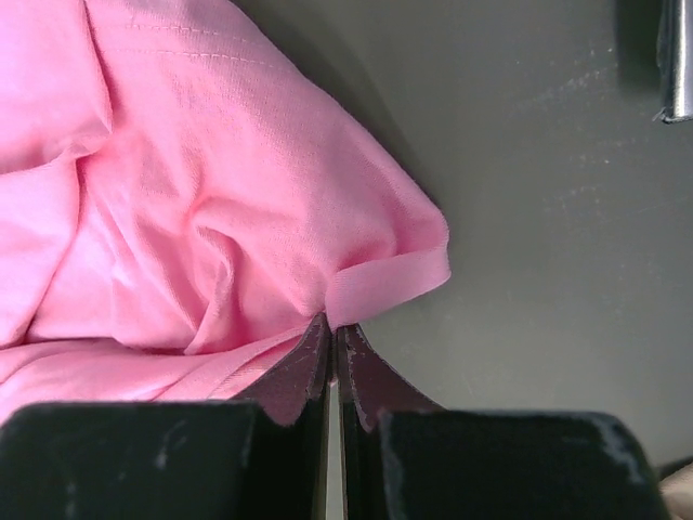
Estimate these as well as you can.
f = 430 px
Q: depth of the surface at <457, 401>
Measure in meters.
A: 0.175m.
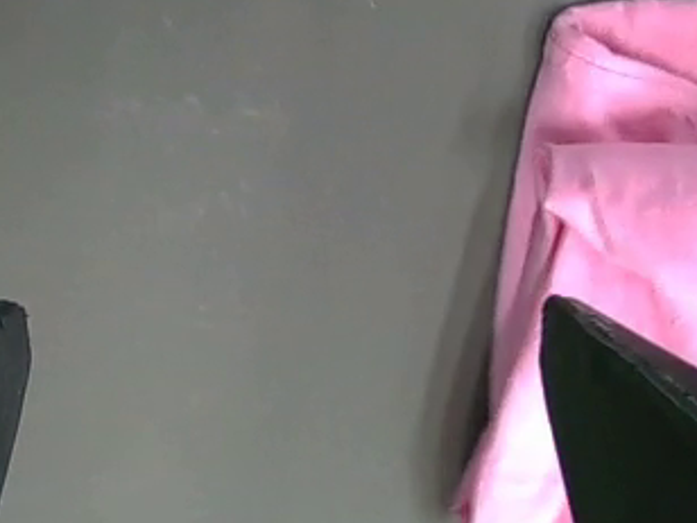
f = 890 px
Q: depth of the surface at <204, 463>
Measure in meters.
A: 0.305m.
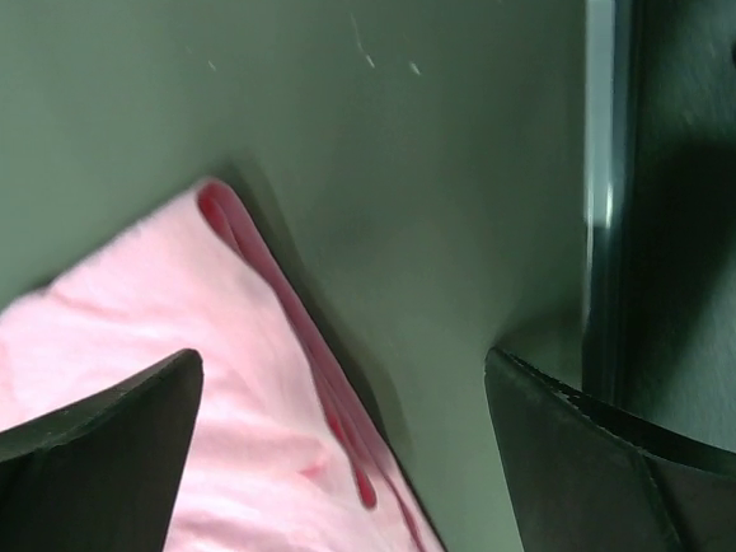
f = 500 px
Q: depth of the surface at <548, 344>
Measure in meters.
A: 0.142m.
